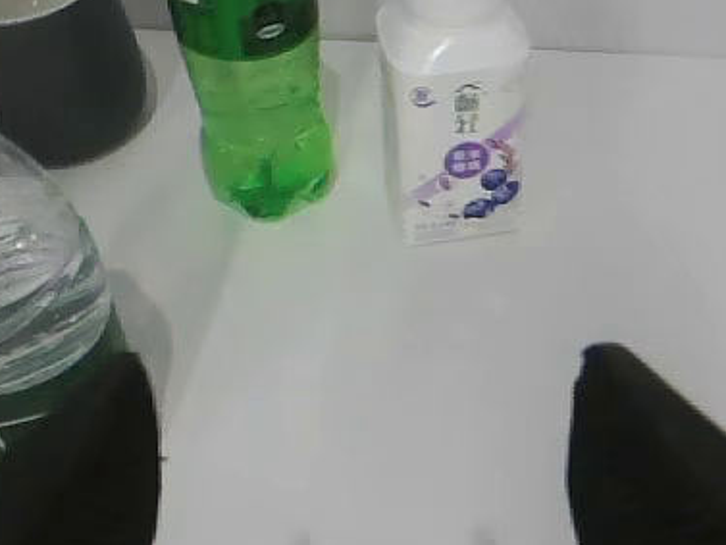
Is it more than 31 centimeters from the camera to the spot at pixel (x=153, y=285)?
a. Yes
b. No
a. Yes

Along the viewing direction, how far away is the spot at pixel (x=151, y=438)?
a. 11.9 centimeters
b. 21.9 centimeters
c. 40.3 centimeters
a. 11.9 centimeters

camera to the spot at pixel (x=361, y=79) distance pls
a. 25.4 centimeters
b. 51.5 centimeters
b. 51.5 centimeters

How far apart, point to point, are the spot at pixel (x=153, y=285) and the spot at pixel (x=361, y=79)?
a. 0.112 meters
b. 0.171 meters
b. 0.171 meters

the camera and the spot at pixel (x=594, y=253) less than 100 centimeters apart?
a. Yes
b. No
a. Yes

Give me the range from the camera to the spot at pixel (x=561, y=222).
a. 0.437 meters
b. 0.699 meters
a. 0.437 meters

